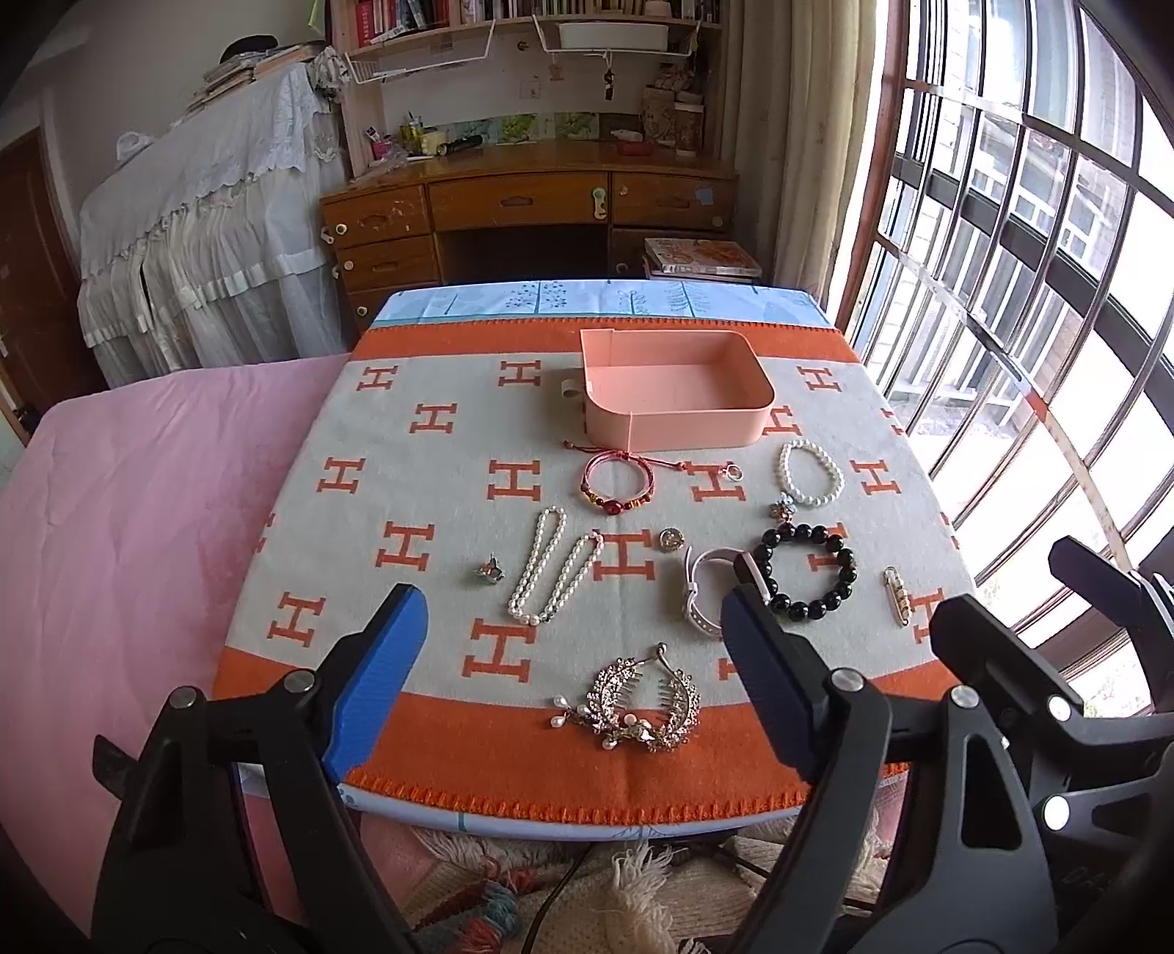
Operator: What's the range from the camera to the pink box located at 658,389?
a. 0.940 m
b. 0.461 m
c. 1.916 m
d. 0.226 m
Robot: b. 0.461 m
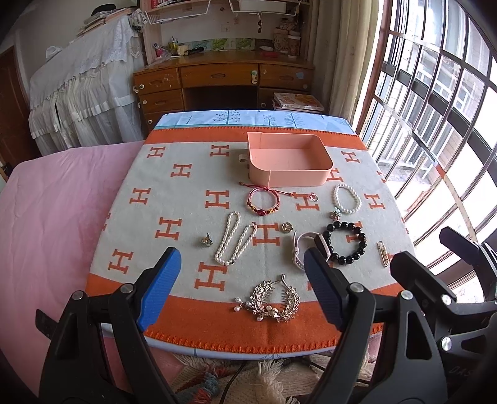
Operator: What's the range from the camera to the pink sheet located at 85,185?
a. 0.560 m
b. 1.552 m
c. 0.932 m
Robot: a. 0.560 m
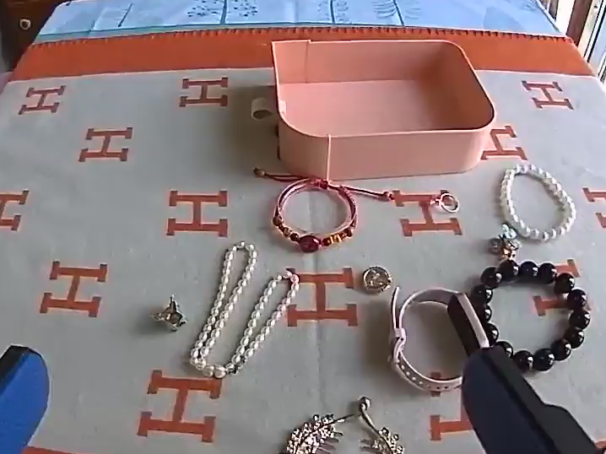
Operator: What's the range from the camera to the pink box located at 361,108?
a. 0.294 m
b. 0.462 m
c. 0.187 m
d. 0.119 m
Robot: b. 0.462 m
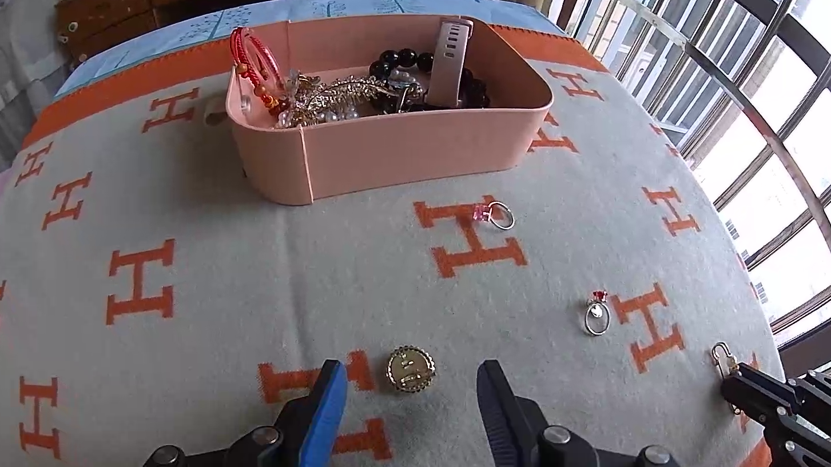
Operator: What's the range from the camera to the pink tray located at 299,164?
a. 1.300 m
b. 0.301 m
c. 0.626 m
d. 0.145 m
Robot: d. 0.145 m
